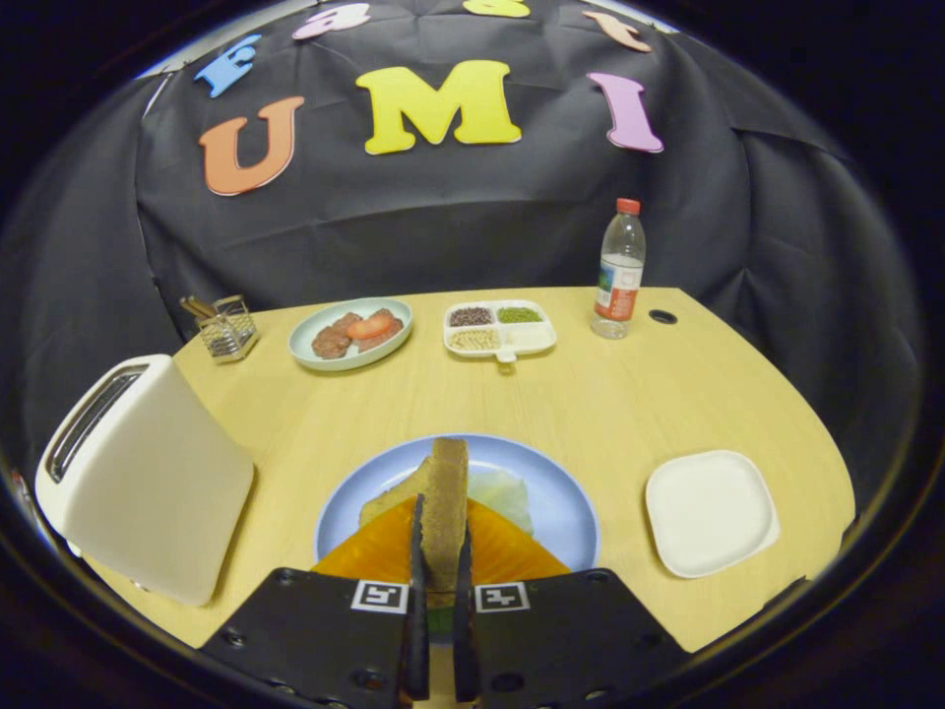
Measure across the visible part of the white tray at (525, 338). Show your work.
Real size ≈ 16.7 cm
Edge pixels: (443, 331), (554, 331)
Size in the image = 554 − 443 = 111 px
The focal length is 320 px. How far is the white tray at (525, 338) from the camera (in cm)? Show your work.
Distance from the camera = focal length × real size ÷ size in the image = 320 × 16.7 ÷ 111 = 48.1 cm
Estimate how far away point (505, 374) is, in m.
0.39
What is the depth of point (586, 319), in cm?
51.9
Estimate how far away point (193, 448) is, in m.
0.18
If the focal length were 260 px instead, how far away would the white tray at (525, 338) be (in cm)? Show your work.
Distance from the camera = focal length × real size ÷ size in the image = 260 × 16.7 ÷ 111 = 39.1 cm
